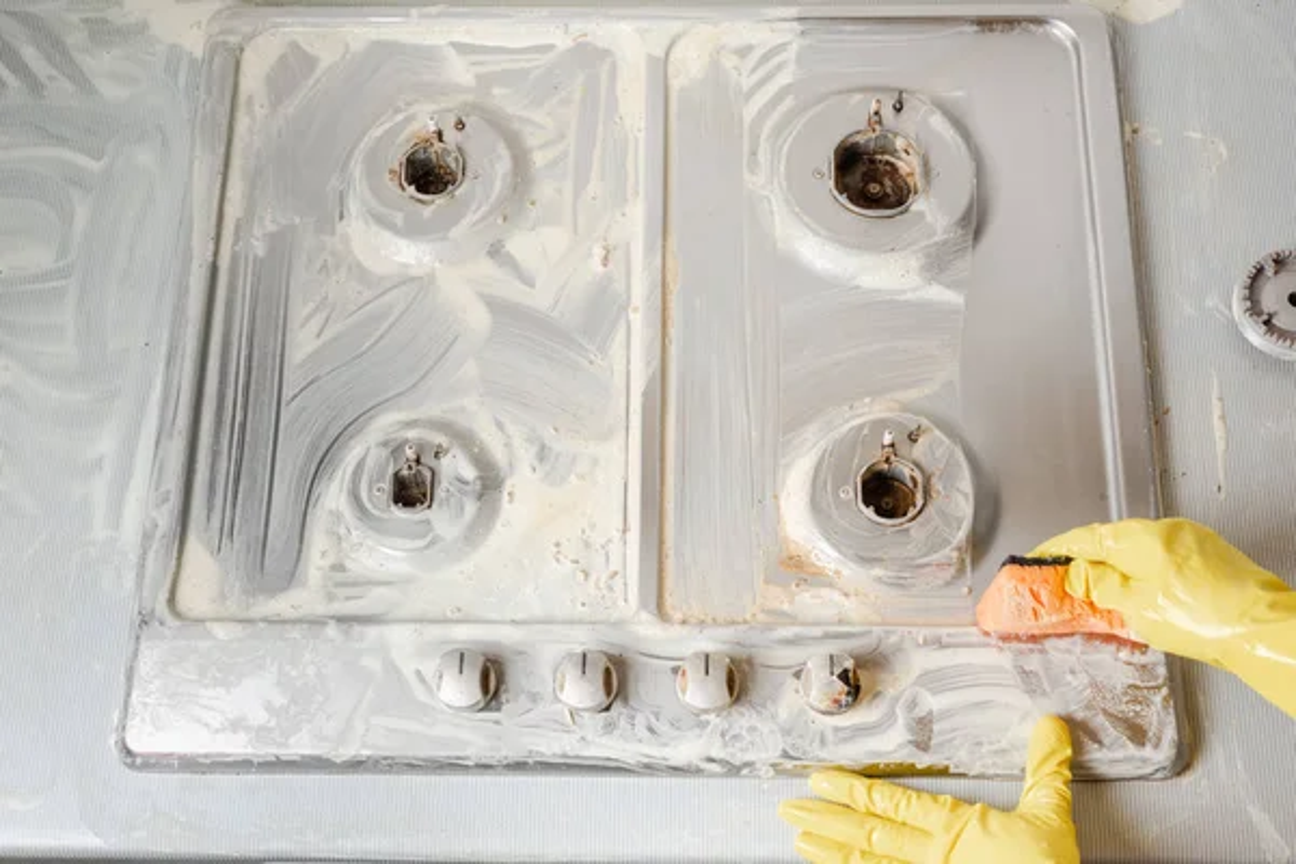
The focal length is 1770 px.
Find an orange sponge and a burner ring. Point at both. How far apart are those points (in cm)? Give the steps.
Orange sponge: at (1042, 603), depth ≈ 100.1 cm
Burner ring: at (875, 173), depth ≈ 112.9 cm
Difference across the image ≈ 27.2 cm
Depth difference = 112.9 − 100.1 = 12.8 cm
Distance = √(difference across the image² + depth difference²) = √(27.2² + 12.8²) = 30.1 cm
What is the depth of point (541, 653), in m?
1.030
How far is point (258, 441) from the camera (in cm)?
107.9
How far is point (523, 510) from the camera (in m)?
1.063
